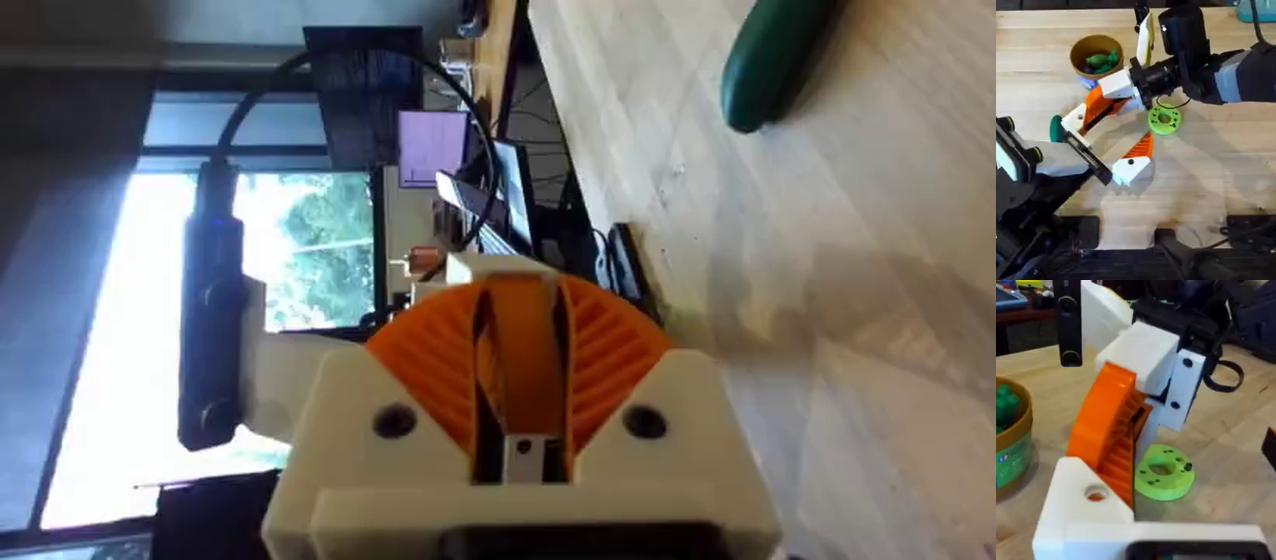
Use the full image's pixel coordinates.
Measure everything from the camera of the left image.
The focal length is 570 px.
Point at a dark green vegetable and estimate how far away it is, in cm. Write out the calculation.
Location: (778, 63)
Edge pixels: (736, 41), (808, 75)
Apparent size = √((808 − 736)² + (75 − 41)²) = 80 px
Actual size ≈ 3.9 cm
Depth = focal length × actual size ÷ apparent size = 570 × 3.9 ÷ 80 = 27.8 cm
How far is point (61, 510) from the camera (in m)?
2.13
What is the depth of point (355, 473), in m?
0.10
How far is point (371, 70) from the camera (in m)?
2.00
